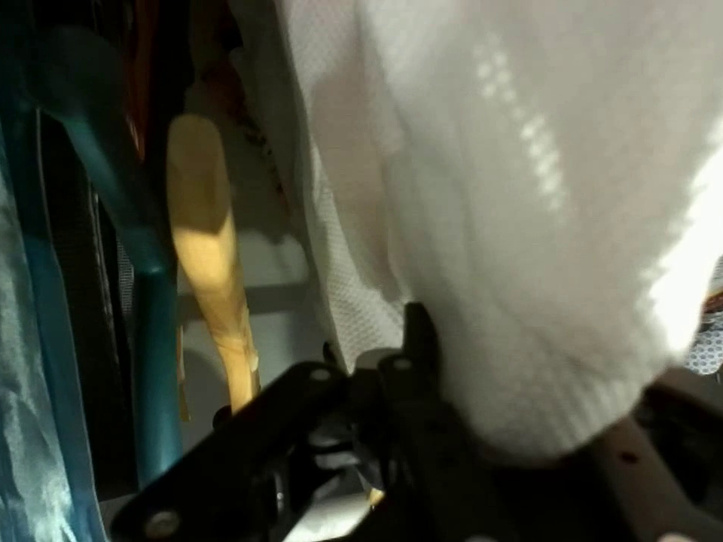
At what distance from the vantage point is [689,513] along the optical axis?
7.5cm

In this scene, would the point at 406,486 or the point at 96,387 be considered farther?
the point at 96,387

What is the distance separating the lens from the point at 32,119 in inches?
7.06

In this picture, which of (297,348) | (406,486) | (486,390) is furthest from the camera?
(297,348)

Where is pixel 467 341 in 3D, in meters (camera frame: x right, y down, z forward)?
(0.023, 0.015, 0.119)

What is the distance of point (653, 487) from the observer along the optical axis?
80 mm

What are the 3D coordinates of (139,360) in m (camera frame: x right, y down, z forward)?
(-0.098, 0.040, 0.241)

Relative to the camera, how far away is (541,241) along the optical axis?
0.101 meters

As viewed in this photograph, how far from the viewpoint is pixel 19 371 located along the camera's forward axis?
0.592 ft

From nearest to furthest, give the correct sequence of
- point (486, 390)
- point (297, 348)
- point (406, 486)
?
point (406, 486), point (486, 390), point (297, 348)

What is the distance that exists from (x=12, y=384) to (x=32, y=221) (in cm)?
5.5

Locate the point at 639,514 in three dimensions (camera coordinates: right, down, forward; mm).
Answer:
(37, 32, 74)

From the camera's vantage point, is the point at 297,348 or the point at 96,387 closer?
the point at 96,387

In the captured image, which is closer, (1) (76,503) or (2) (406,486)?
(2) (406,486)

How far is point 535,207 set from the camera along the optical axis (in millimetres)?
102

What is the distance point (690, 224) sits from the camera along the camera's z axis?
3.56 inches

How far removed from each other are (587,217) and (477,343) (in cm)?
3.4

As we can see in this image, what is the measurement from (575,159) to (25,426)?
0.188 m

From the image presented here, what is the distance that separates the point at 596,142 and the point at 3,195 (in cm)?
17.7

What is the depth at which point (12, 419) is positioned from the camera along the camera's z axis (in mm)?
181

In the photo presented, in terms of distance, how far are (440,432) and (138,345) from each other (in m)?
0.185

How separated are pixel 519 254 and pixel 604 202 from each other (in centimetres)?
1.7

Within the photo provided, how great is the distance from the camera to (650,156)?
91 millimetres
